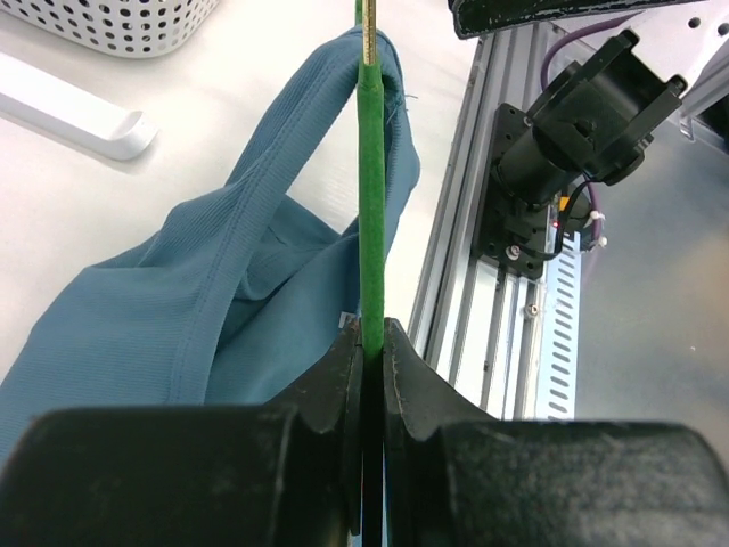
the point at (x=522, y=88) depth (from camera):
51.6 centimetres
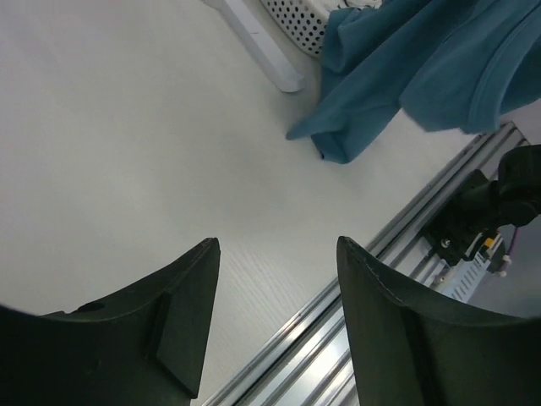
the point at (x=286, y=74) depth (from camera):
44.1 centimetres
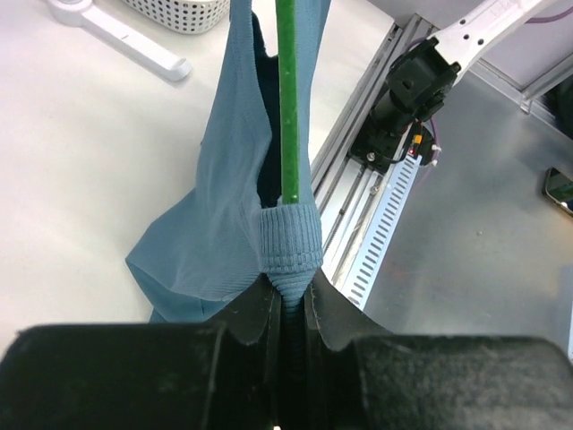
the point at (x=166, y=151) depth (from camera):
46.3 centimetres
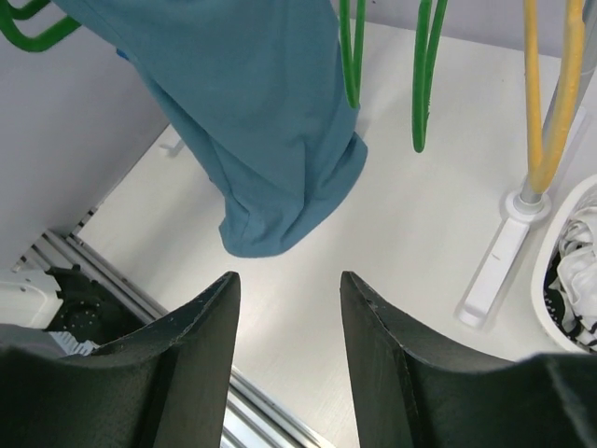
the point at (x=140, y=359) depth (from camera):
6.2 centimetres
